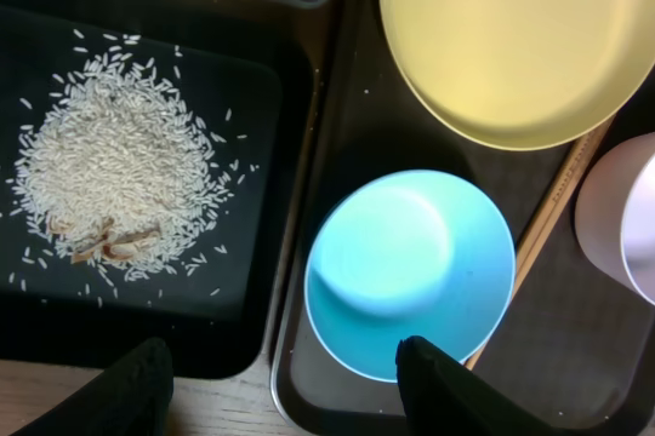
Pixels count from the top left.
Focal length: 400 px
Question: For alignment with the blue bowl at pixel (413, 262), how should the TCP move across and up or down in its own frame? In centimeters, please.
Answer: The alignment correction needed for the blue bowl at pixel (413, 262) in the gripper's own frame is 8.7 centimeters to the right and 6.8 centimeters down.

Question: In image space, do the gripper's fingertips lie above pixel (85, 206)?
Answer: No.

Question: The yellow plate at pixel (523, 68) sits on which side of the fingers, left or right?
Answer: To reach the yellow plate at pixel (523, 68), the hand has to go right.

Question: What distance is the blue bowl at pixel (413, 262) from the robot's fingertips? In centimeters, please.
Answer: The Euclidean distance from the gripper fingertips to the blue bowl at pixel (413, 262) is 18.6 centimeters.

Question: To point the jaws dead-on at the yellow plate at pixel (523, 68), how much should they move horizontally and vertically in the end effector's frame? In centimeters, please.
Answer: The alignment correction needed for the yellow plate at pixel (523, 68) in the gripper's own frame is 15.3 centimeters to the right and 4.9 centimeters up.

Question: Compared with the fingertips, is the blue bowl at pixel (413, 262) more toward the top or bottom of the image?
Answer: The blue bowl at pixel (413, 262) is closer to the top edge than the fingertips.

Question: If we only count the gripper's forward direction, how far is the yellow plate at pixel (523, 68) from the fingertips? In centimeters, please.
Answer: Along where the gripper points, the separation between its tips and the yellow plate at pixel (523, 68) is 19.4 centimeters.

